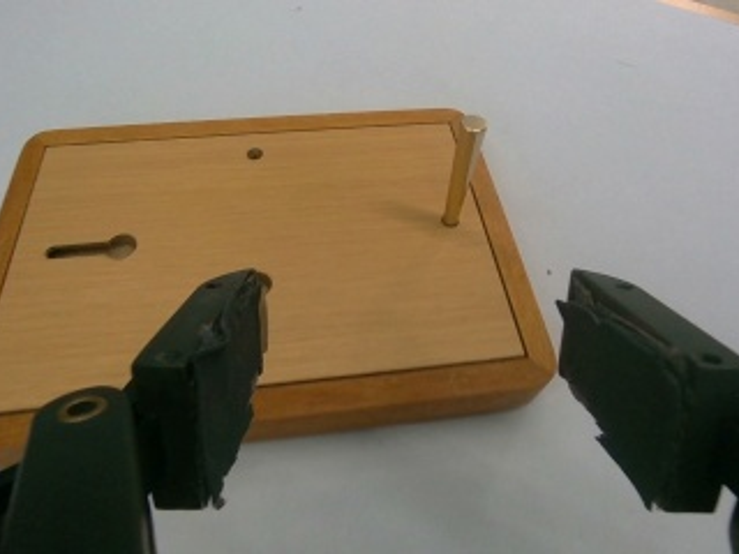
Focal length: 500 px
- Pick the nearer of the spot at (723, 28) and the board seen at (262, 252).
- the board seen at (262, 252)
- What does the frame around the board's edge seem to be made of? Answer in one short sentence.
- The frame seems to be made of wood.
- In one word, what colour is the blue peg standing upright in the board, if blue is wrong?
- Gold
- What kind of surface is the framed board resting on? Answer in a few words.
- A plain, pale white surface
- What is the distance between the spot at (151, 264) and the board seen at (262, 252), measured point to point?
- 0.035 m
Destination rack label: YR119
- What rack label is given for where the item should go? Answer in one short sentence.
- The item should go to the rack labelled YR119.
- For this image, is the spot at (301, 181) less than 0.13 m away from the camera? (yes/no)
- no
